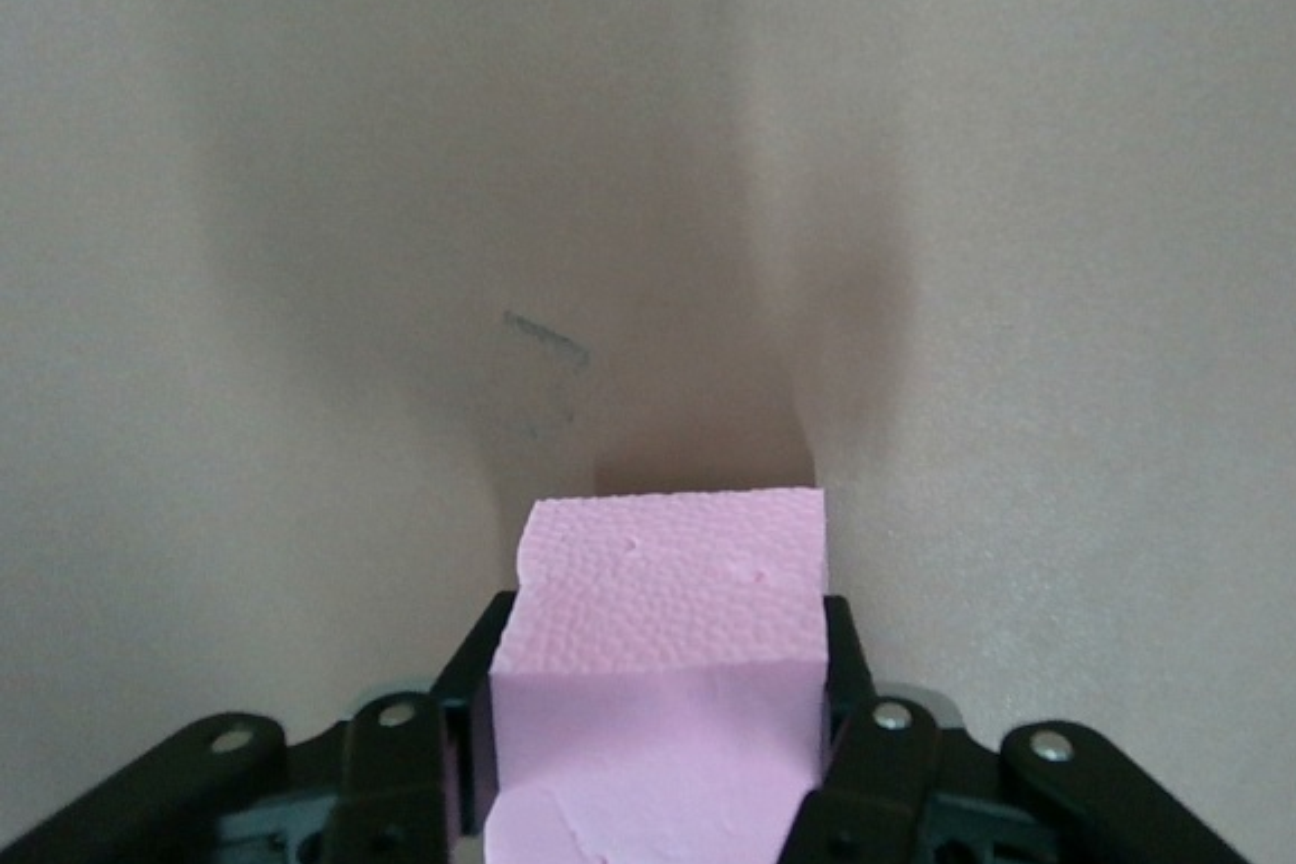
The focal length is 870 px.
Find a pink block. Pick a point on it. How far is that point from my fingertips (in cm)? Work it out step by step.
Where the fingertips would meet: pixel (668, 671), depth: about 16.4 cm
Pink block: pixel (659, 668), depth: about 12.5 cm
Ahead = object depth - fingertip depth = 12.5 - 16.4 = -3.9 cm
Right of the fingertips: about 0.1 cm
Down from the fingertips: about -1.5 cm
Distance = sqrt(ahead^2 + right^2 + down^2) = sqrt((-3.9)^2 + 0.1^2 + (-1.5)^2) = 4.2 cm
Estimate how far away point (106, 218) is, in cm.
18.3
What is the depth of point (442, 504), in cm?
19.1
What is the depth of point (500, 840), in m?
0.131
